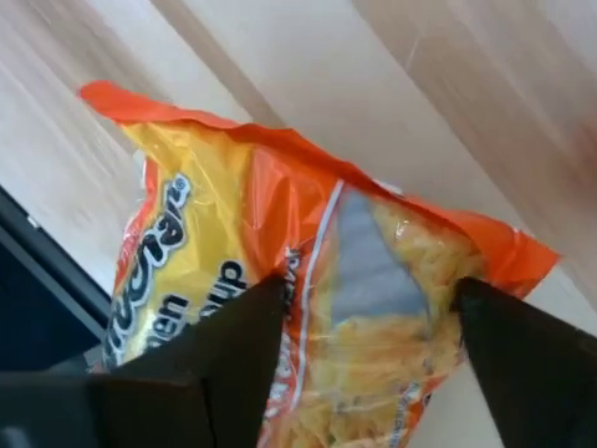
* **3D distance between the spot at column 127, row 290 and the packet at column 306, row 299:** 45 millimeters
* **the packet at column 306, row 299 camera depth:** 94 millimeters
* **the spot at column 182, row 192 camera distance:** 97 millimeters
* **distance from camera to the spot at column 566, row 81:** 93 millimeters
* **camera-to-spot at column 204, row 156 distance:** 95 millimeters
